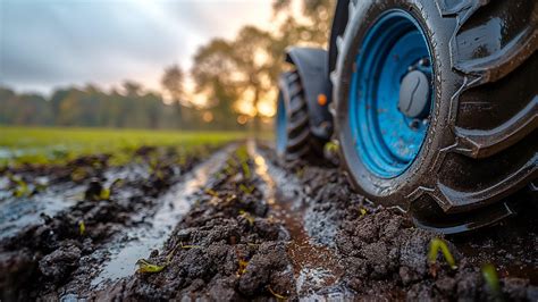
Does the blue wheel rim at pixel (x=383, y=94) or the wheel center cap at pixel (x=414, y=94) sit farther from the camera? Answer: blue wheel rim
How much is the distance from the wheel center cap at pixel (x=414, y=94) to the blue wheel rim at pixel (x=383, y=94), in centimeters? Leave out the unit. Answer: 42.1
